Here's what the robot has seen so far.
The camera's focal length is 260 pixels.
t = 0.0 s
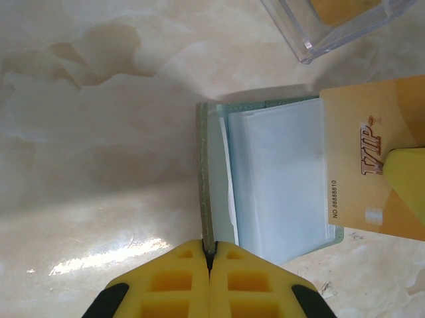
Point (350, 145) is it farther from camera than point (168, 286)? Yes.
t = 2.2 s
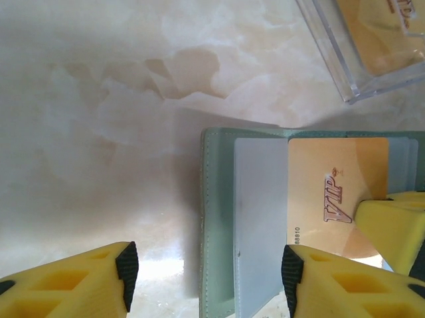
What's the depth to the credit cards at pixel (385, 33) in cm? 15.2 centimetres.
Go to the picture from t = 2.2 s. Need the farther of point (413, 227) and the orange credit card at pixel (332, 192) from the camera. The orange credit card at pixel (332, 192).
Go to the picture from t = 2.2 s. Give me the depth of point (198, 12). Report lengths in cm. 13.8 centimetres.
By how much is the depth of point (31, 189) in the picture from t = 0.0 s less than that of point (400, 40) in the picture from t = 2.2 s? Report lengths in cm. 2.7 centimetres.
